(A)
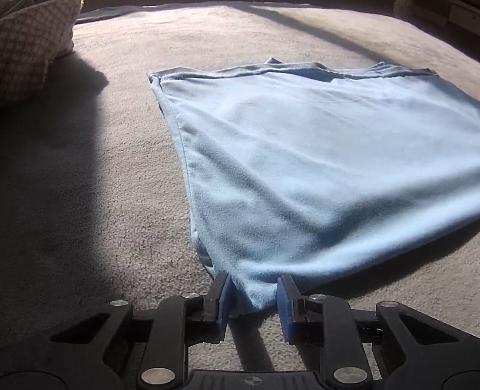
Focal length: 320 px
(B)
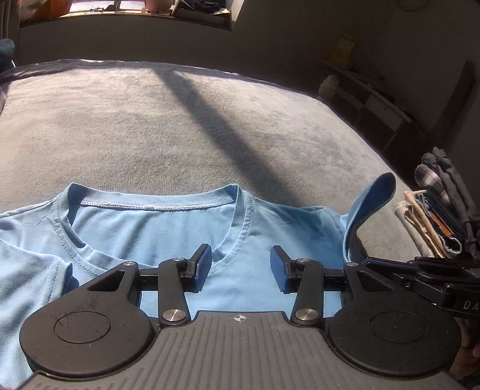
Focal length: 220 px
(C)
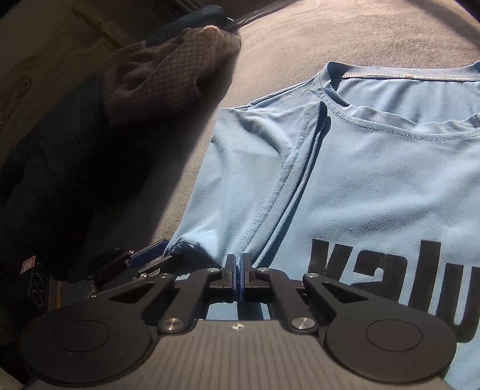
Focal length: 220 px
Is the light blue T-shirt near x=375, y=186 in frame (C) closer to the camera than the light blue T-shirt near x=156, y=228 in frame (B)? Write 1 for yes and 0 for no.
1
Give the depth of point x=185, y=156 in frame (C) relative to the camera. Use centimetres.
33.8
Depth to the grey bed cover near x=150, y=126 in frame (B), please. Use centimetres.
33.4
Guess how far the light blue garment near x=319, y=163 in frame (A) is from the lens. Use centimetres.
24.0
